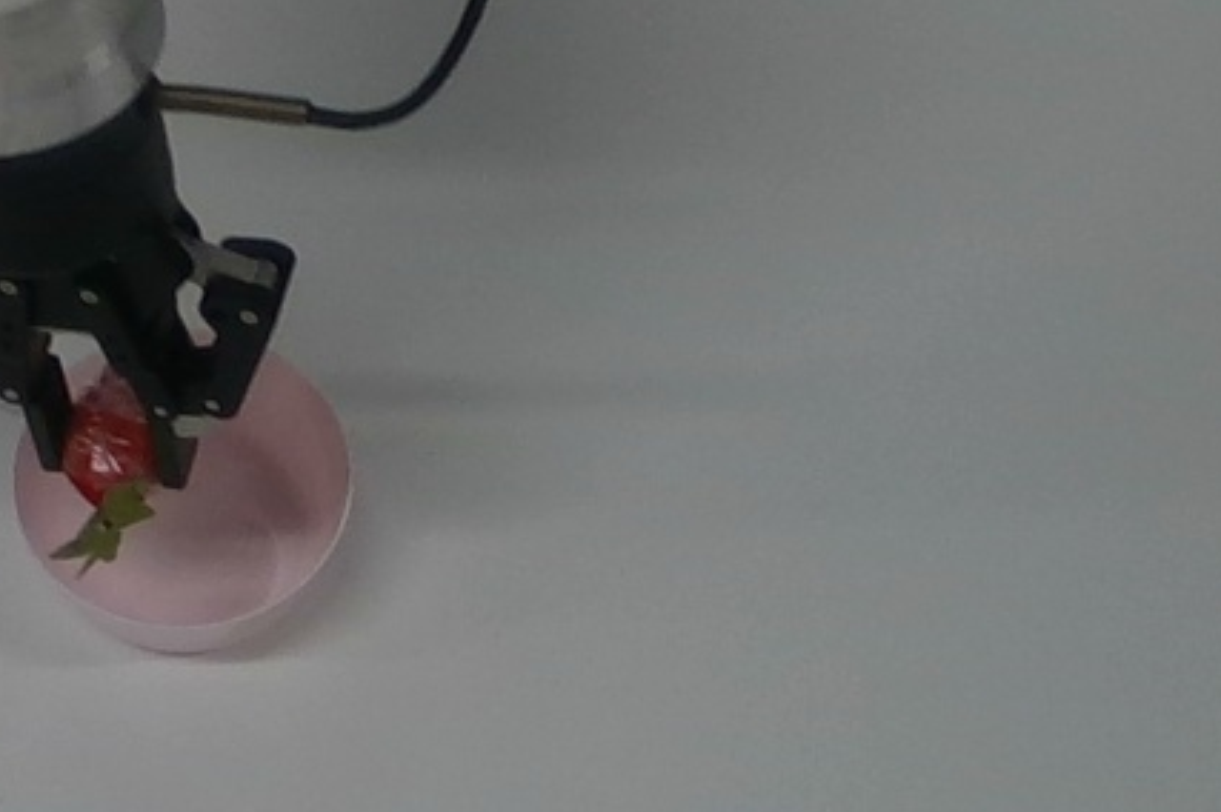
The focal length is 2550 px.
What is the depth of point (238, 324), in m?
0.748
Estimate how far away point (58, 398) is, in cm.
82.7
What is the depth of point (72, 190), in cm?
68.9
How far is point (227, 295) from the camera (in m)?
0.750
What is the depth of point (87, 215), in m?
0.699
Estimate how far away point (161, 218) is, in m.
0.724
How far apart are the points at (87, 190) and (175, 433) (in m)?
0.132
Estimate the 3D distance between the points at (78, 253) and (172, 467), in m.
0.127
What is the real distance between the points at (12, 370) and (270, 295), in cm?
9.8
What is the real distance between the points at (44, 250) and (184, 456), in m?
0.130
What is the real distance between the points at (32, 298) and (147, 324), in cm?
3.7
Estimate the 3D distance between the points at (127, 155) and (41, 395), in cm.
13.5
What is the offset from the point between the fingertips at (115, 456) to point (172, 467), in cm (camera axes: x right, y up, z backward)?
2.0, -0.5, 1.8
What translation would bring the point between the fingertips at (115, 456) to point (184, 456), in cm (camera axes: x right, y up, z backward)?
2.4, -0.1, 1.9
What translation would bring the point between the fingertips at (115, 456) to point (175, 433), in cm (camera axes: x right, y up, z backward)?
2.2, 0.6, 2.9
